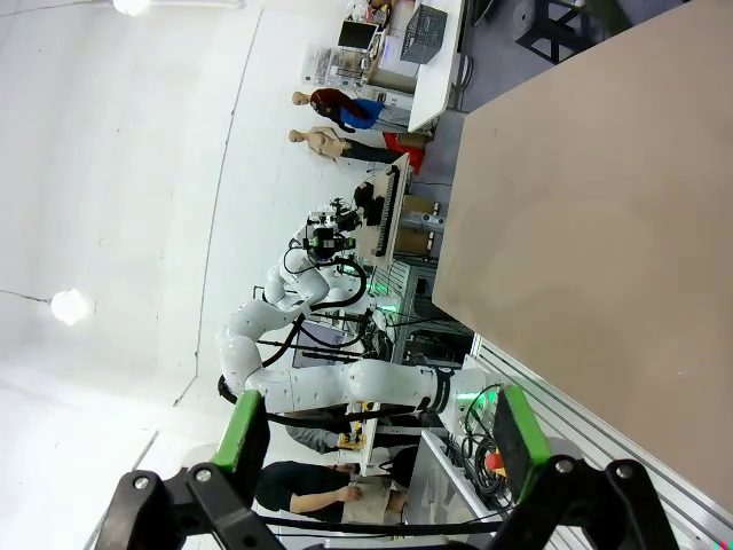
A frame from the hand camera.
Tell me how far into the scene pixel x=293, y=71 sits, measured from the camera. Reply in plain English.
The depth is 508 cm.
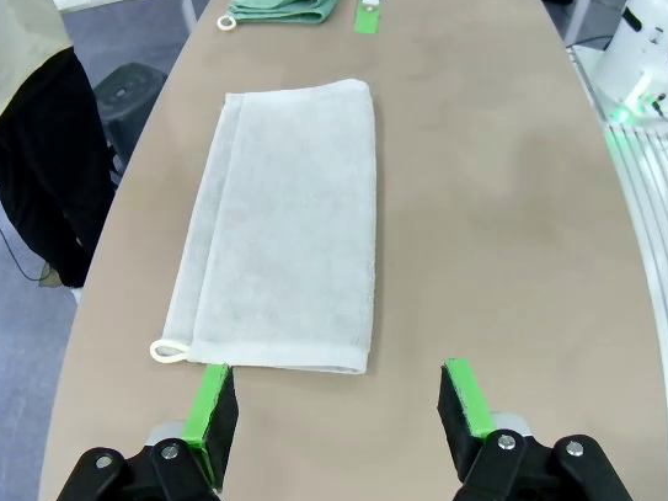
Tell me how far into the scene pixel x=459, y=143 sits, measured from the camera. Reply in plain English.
The depth is 49 cm.
